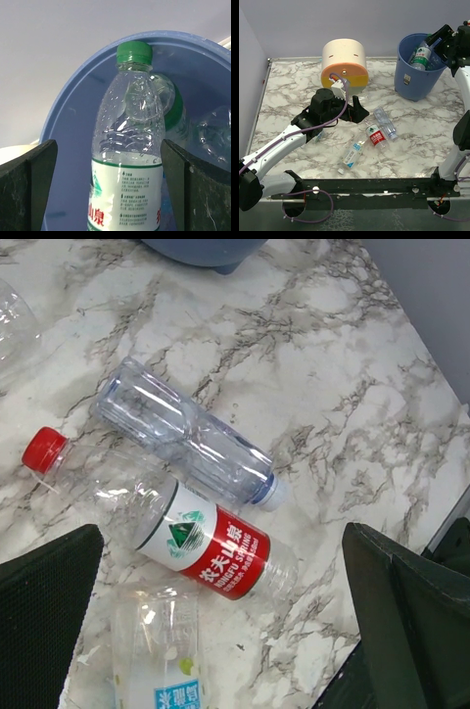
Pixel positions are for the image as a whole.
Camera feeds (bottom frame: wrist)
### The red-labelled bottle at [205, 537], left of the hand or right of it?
Left

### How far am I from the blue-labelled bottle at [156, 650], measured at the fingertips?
166 millimetres

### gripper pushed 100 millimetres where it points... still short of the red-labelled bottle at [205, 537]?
No

